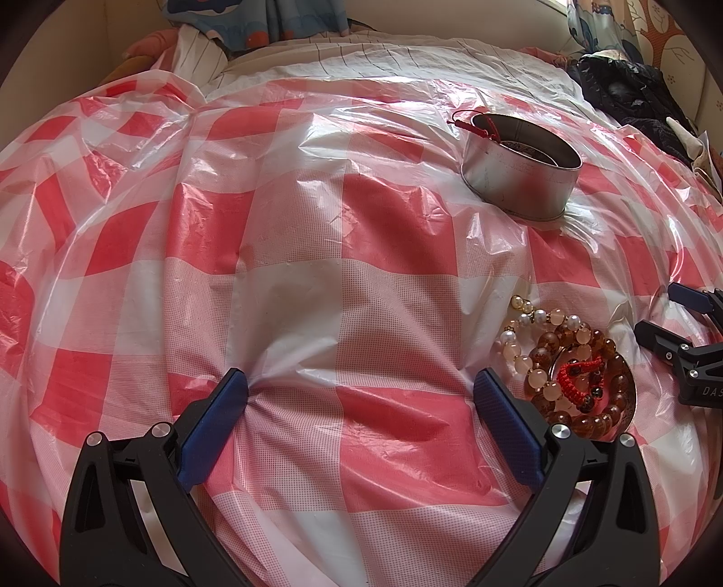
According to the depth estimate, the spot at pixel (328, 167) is 13.8 centimeters from the camera.
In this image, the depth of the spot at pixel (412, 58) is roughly 47.6 centimeters.
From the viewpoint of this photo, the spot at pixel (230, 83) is 41.5 centimeters away.
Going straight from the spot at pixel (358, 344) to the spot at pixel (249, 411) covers 5.0 centimeters.
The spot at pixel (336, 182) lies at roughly 13.4 centimeters from the camera.
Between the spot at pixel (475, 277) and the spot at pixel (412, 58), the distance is 65.8 centimeters.
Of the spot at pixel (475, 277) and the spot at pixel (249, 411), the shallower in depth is the spot at pixel (249, 411).
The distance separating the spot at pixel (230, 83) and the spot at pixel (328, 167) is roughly 53.0 centimeters.
